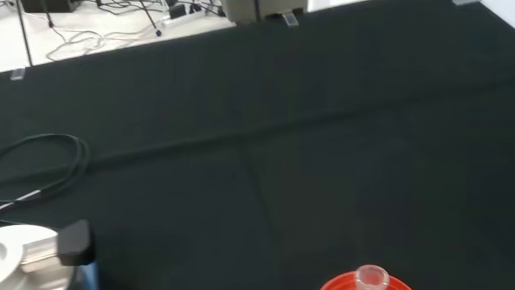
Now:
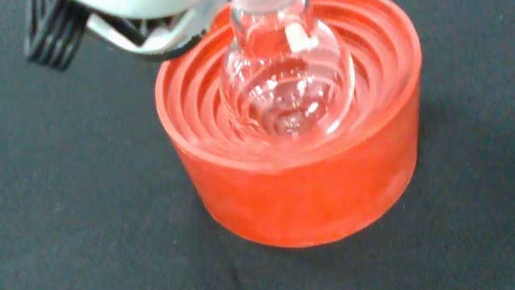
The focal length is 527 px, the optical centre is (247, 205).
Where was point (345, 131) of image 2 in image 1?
out of view
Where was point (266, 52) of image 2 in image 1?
out of view
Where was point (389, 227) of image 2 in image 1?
out of view
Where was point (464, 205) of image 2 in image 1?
out of view
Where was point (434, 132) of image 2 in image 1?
out of view
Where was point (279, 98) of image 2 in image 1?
out of view
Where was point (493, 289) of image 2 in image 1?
out of view
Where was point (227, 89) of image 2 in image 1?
out of view
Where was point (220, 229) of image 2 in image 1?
out of view
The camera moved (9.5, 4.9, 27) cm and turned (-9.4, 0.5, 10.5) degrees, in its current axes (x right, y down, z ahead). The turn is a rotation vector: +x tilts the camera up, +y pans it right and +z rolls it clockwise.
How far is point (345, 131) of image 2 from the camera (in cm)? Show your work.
Same point in image 1: out of view, so can't triangulate
Depth ≈ 18.3 cm
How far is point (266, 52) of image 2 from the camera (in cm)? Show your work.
Same point in image 1: out of view, so can't triangulate
Depth ≈ 17.5 cm
